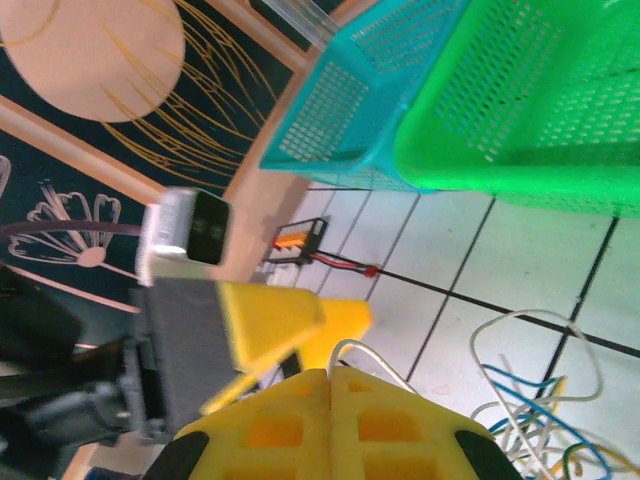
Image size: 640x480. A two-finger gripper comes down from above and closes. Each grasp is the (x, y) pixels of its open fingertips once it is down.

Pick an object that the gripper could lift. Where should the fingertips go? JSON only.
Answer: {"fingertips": [[344, 280], [354, 256]]}

